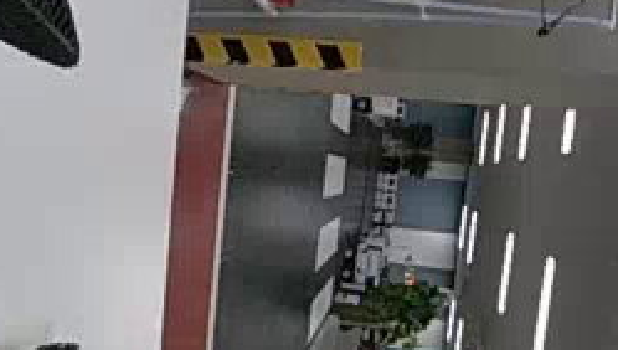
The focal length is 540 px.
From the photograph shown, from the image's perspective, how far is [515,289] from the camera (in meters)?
7.826

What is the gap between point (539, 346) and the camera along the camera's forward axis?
19.847ft

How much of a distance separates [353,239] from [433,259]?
5555 millimetres

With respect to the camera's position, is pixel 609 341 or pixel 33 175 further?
pixel 609 341

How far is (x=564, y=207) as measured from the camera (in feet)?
19.418

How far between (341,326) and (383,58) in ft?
25.111

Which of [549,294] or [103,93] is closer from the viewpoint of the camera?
[103,93]

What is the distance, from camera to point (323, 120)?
20.806 ft

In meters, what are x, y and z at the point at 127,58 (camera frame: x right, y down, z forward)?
(-0.137, -0.088, 0.407)

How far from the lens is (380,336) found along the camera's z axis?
9.011m

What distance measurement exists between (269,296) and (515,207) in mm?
5438

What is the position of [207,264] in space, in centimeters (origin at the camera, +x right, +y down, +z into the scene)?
(-58.2, 51.2, 303.0)

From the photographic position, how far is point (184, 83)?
2.064m

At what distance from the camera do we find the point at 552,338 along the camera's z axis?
5.761 m

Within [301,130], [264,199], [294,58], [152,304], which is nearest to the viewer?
[152,304]

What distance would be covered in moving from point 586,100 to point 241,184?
206.0 cm

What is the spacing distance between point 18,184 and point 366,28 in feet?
5.945

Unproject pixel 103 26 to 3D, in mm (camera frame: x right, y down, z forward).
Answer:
(-143, -103, 373)

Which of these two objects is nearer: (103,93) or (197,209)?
(103,93)

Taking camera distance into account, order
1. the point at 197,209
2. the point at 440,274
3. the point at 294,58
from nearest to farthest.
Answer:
1. the point at 294,58
2. the point at 197,209
3. the point at 440,274

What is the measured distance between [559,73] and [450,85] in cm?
46.6

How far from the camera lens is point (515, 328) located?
750.1 centimetres

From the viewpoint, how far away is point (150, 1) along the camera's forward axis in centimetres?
43.0
